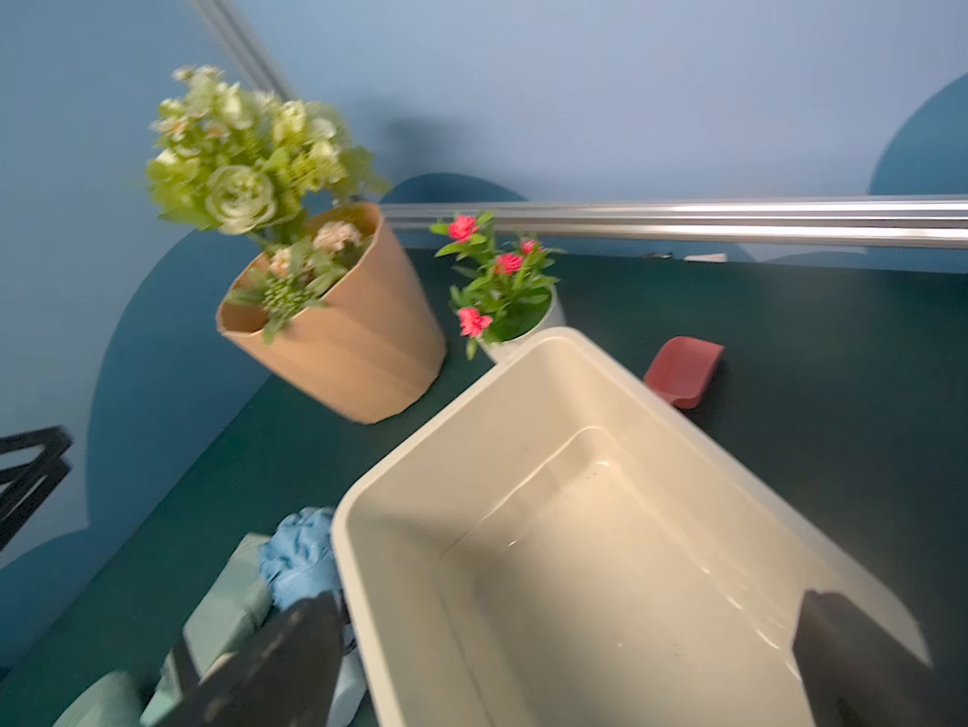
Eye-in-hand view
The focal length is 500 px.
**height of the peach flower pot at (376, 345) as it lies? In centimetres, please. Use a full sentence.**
As it sits, the peach flower pot at (376, 345) is 16.5 centimeters tall.

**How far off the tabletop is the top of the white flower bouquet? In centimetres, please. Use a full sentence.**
The top of the white flower bouquet is 34.5 centimeters above the tabletop.

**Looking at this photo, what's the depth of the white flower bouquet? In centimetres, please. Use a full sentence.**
In camera coordinates, the white flower bouquet has a depth of 47.5 centimeters.

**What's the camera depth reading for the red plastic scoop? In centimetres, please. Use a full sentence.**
The camera is separated from the red plastic scoop by 48.4 centimeters.

